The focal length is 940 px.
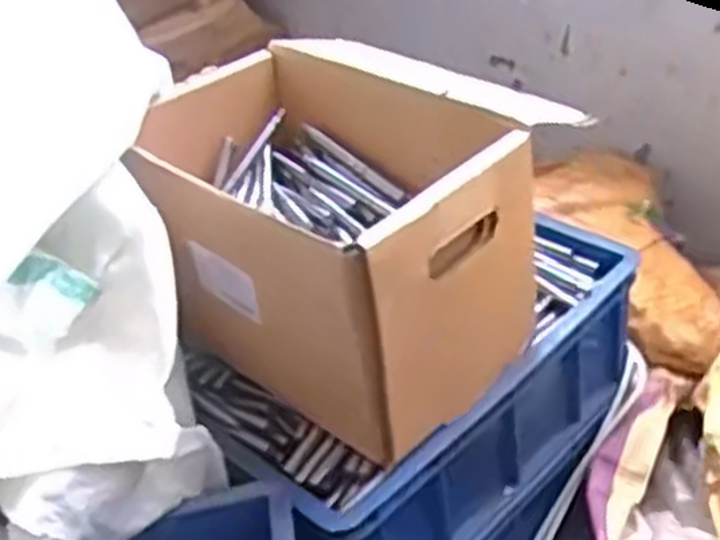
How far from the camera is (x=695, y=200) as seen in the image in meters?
1.176

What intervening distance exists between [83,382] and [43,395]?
2.6 centimetres

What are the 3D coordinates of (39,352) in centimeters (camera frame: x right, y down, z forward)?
(-20.5, 5.3, 61.3)

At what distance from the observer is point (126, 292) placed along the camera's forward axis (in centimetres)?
63.8

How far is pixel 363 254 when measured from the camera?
58.3 cm

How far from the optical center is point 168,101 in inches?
31.59

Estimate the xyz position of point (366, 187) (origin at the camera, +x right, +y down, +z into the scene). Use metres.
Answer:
(0.005, -0.070, 0.800)

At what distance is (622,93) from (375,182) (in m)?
0.504

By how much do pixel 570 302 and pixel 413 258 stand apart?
260 mm

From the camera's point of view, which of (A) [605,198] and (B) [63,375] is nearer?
(B) [63,375]

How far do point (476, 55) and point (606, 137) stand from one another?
0.725 feet

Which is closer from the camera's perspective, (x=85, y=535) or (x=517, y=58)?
(x=85, y=535)

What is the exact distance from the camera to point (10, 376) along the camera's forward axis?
59.8 cm

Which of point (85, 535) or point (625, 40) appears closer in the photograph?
point (85, 535)

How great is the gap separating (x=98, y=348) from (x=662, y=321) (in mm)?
608

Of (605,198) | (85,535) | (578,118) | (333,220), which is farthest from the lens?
(605,198)

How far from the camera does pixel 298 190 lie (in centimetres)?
83.9

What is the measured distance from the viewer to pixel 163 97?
0.795m

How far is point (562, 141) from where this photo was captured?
3.971 ft

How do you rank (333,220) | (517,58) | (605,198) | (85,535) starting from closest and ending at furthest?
(85,535) → (333,220) → (605,198) → (517,58)

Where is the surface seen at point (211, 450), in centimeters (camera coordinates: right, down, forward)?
(-10.9, 13.3, 70.0)

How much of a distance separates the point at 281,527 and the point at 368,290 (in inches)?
7.77

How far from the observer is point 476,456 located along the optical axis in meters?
0.760
